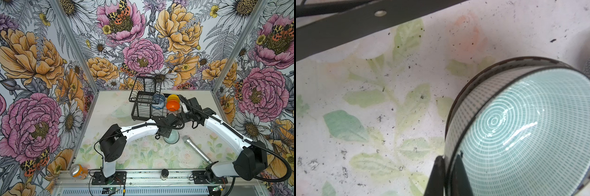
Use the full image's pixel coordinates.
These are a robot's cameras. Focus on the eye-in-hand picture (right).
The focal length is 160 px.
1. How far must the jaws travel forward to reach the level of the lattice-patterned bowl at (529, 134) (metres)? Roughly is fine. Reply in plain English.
The axial distance from the jaws to the lattice-patterned bowl at (529, 134) is 0.03 m.
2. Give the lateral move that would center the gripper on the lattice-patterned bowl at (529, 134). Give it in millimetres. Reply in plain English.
Measured left/right from the fingertips, the lattice-patterned bowl at (529, 134) sits 68 mm to the right.
